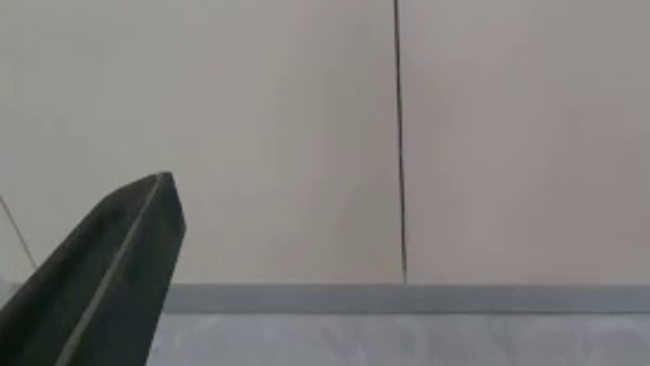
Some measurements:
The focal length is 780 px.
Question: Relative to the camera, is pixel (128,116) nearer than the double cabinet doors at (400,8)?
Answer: Nope

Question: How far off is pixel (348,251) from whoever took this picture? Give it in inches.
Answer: 32.8 inches

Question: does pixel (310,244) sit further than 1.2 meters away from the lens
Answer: Nope

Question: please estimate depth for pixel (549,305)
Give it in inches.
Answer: 37.7 inches

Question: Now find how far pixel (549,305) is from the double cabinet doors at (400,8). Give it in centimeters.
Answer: 49.6 centimeters

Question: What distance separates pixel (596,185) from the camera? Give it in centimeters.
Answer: 73.9 centimeters

